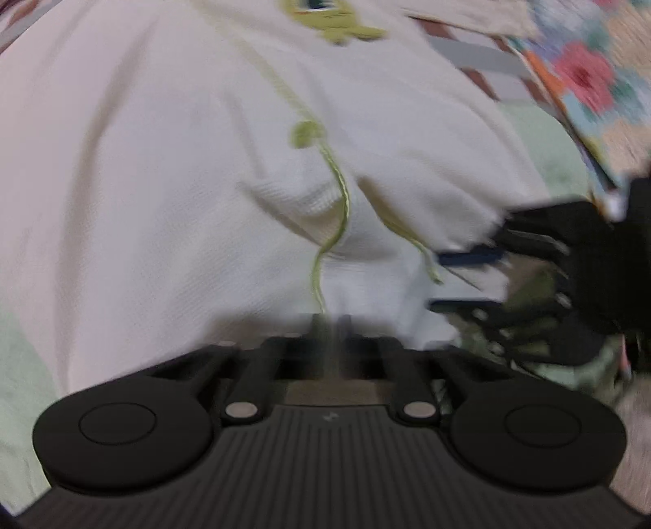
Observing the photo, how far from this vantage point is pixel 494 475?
0.040m

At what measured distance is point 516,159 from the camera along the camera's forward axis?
0.276 meters

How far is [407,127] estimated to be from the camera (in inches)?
9.60

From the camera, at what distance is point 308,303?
0.180 metres

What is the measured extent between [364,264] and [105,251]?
16.8 centimetres

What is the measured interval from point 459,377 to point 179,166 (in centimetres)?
19.4

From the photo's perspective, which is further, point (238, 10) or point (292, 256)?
point (238, 10)

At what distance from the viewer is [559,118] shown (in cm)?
43.8

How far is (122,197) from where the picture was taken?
0.530 feet

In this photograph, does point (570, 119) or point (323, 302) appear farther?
point (570, 119)

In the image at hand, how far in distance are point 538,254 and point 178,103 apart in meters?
0.295

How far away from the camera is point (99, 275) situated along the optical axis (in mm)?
145

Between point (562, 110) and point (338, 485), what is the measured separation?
686mm

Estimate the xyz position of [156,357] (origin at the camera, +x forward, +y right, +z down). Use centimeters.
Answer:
(14.1, -9.5, 5.8)

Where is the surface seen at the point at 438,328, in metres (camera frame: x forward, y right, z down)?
(0.219, 0.084, 0.058)

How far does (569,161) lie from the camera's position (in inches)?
13.00

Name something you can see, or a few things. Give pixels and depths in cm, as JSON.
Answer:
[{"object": "white garment", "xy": [162, 183], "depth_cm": 17.2}]

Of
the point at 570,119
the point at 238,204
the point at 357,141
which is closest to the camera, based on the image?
the point at 238,204
